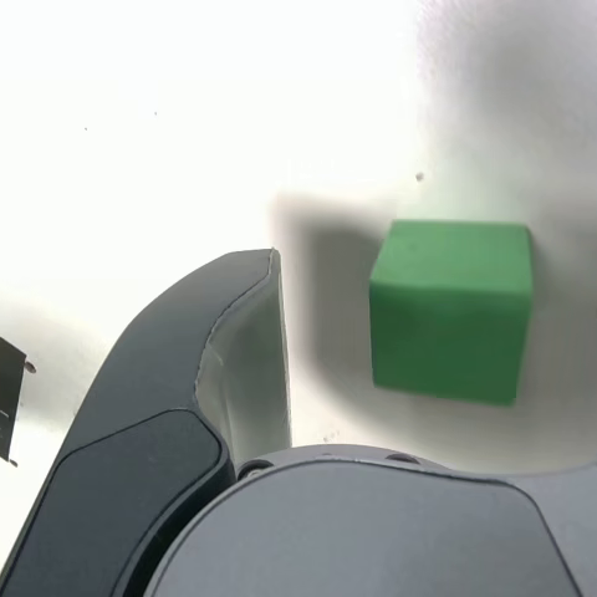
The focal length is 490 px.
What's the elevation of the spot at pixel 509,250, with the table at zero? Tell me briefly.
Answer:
Its height is 0.7 in.
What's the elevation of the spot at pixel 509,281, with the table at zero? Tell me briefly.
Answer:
Its height is 1.4 in.
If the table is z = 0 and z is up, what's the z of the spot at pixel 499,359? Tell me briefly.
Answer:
Its height is 1.6 in.
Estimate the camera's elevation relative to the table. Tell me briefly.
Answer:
The camera is at 6.0 in.
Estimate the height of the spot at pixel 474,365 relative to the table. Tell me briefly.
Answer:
Its height is 1.6 in.
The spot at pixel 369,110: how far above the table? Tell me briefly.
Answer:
It's 0.0 in up.
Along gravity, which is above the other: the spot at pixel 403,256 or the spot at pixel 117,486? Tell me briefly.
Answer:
The spot at pixel 117,486 is higher.
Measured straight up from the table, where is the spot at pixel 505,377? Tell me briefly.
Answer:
Its height is 1.6 in.
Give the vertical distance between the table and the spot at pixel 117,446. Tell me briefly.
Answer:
It's 4.6 in up.
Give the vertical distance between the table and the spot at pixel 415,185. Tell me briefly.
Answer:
It's 0.0 in up.
